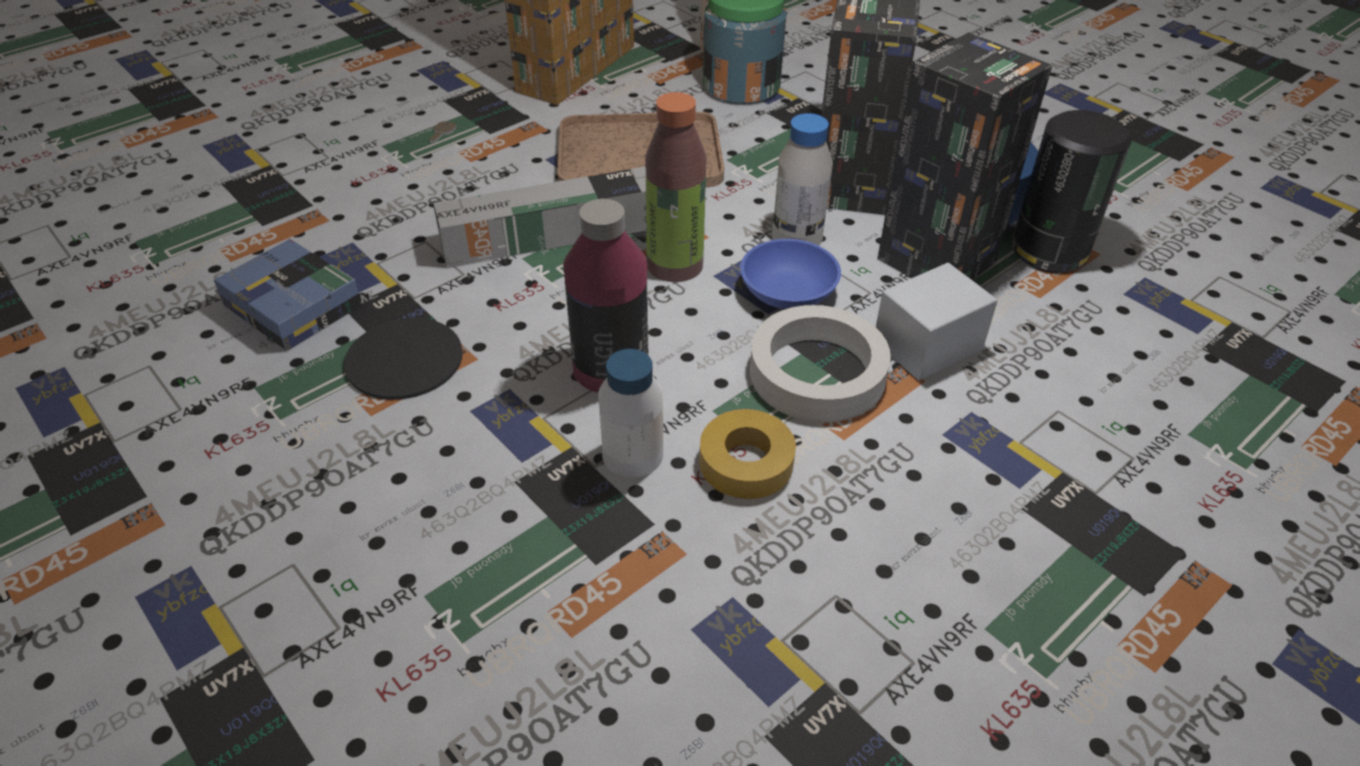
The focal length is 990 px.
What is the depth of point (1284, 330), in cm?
80.0
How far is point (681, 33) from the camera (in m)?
1.175
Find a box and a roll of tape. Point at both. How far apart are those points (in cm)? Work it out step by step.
Box: pixel (532, 216), depth ≈ 84.2 cm
Roll of tape: pixel (745, 472), depth ≈ 66.4 cm
Offset across the image ≈ 26.3 cm
Depth offset = 84.2 − 66.4 = 17.8 cm
Straight-line distance = √(offset across the image² + depth offset²) = √(26.3² + 17.8²) = 31.8 cm
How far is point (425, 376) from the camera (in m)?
0.749
